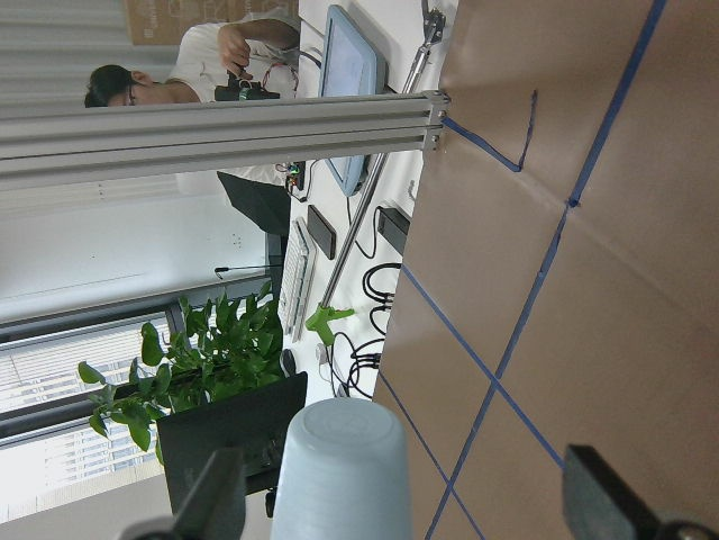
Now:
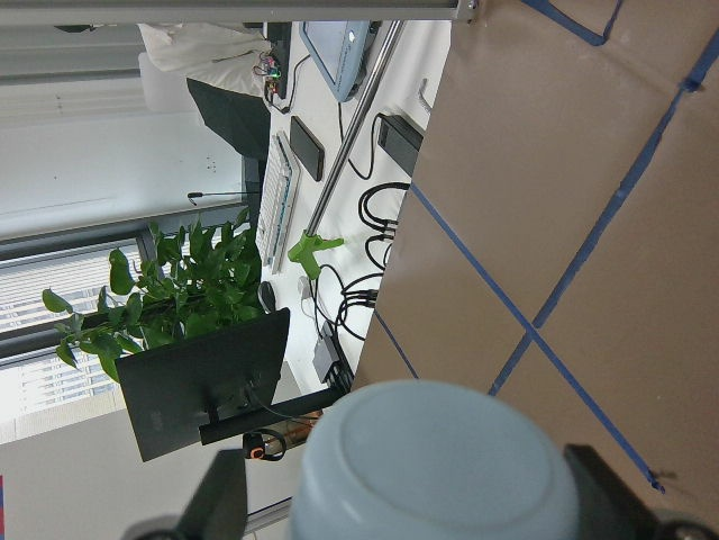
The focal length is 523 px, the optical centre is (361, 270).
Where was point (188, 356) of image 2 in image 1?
[218, 415]
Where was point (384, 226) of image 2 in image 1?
[385, 299]
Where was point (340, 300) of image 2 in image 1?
[351, 363]
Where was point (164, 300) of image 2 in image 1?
[191, 370]
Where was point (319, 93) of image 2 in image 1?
[331, 187]
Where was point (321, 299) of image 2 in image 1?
[336, 364]
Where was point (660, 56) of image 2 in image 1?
[553, 182]
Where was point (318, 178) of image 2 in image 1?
[331, 257]
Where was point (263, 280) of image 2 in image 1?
[284, 348]
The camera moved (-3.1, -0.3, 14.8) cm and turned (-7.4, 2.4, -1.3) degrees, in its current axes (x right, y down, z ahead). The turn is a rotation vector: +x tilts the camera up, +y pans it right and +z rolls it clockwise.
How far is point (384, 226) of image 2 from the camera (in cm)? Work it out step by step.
Same point in image 1: (385, 299)
Lens distortion: small
Corrected for the turn = (385, 299) rotated by (7.4, -2.4, 1.3) degrees = (363, 232)
Disparity in x = 363 - 384 = -21 px
Pixels from centre = 363 - 361 = 2 px
Depth = (focal length * move right - pixels from centre * move ahead) / disparity = (523 * (-3.1) - 2 * 14.8) / (-21) = (-1621.3 - 29.6) / (-21) = -1650.9 / (-21) = 78.6 cm
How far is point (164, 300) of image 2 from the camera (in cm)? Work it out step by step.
Same point in image 1: (191, 370)
Lens distortion: small
Corrected for the turn = (191, 370) rotated by (7.4, -2.4, 1.3) degrees = (168, 298)
Disparity in x = 168 - 164 = 4 px, too small to triangulate
Depth ≈ 293.7 cm
